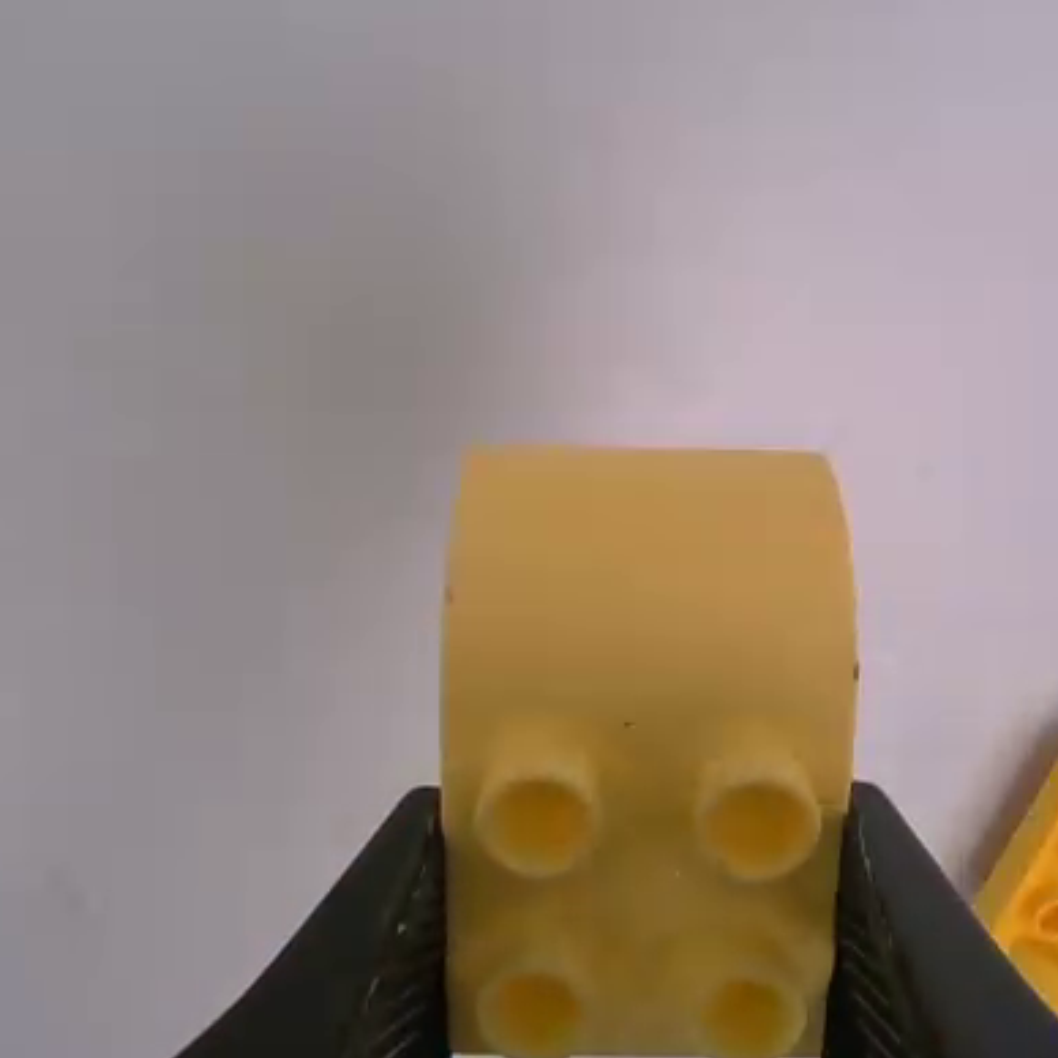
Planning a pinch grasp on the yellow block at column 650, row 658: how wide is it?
~3.2cm
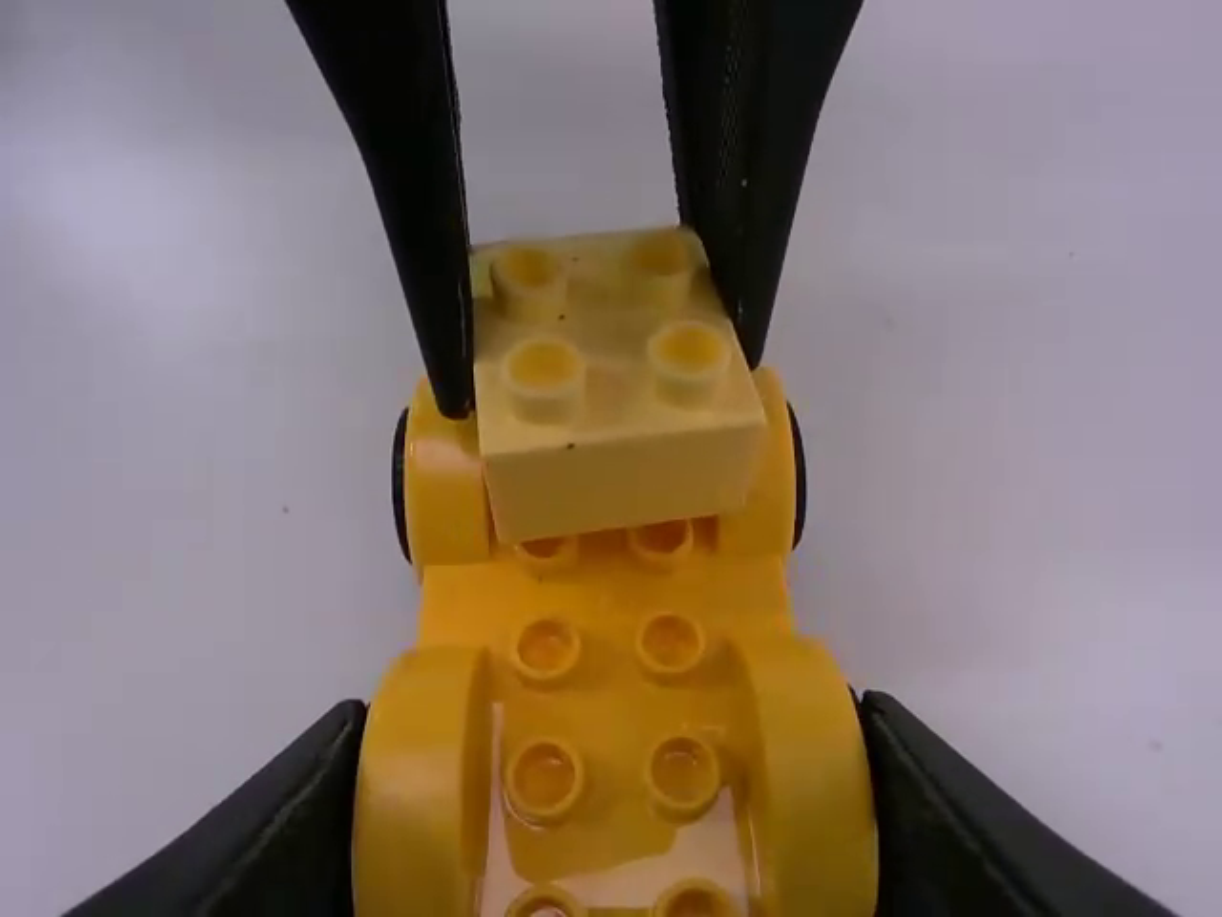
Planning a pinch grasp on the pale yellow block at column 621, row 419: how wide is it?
~3.3cm
